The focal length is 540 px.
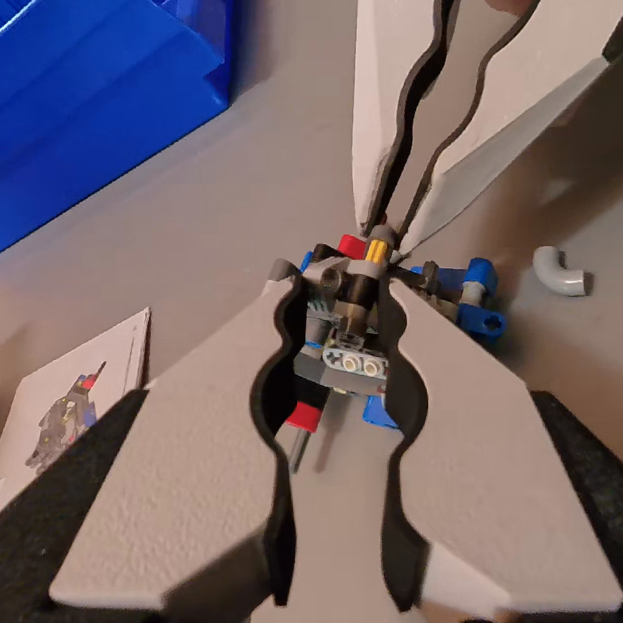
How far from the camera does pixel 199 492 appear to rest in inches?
3.00

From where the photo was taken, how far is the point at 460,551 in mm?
66

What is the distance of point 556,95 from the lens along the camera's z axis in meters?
0.127

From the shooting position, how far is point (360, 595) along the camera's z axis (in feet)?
0.530

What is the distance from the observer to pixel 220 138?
330 mm

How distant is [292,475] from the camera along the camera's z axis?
0.639ft

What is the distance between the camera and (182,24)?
28.8 centimetres

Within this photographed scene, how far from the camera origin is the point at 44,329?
34.6cm

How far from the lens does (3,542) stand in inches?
2.77
